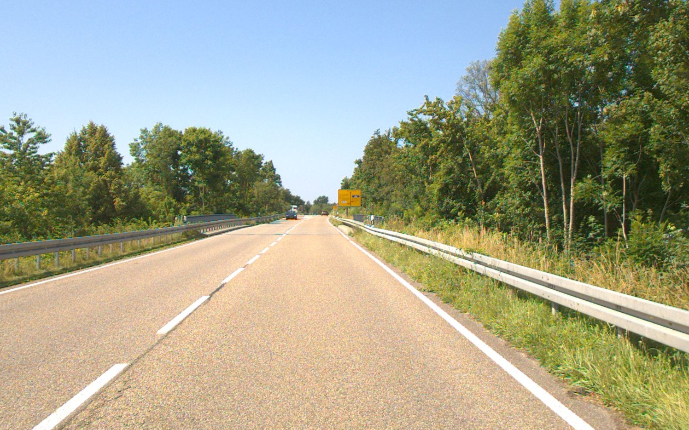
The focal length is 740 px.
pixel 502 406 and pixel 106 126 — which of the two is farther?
pixel 106 126

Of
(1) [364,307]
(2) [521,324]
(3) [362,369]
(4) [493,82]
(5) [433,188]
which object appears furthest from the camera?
(5) [433,188]

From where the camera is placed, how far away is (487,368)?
7220mm

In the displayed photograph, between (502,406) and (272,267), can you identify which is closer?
(502,406)

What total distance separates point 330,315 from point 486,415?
5.33m

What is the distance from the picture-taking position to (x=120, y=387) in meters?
6.45

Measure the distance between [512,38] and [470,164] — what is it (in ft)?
40.0

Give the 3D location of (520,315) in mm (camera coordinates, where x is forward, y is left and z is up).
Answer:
(9083, -2142, -1161)

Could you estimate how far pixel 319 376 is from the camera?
6863 mm

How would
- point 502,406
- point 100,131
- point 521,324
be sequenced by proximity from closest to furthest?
point 502,406 < point 521,324 < point 100,131

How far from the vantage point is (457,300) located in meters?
12.0

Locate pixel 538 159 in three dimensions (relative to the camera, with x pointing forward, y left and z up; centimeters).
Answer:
(2669, -691, 190)

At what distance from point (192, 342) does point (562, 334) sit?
4063mm

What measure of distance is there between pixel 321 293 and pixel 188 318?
3726mm

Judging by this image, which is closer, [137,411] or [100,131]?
[137,411]

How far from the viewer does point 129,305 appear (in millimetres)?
11795

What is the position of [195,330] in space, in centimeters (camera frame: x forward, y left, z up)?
(927, 186, -138)

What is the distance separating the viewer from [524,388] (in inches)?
254

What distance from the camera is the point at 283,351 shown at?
313 inches

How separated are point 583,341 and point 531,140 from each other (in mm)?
18170

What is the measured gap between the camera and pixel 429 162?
37.5 metres

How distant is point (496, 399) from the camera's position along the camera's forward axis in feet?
20.1

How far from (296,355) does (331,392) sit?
1.53m
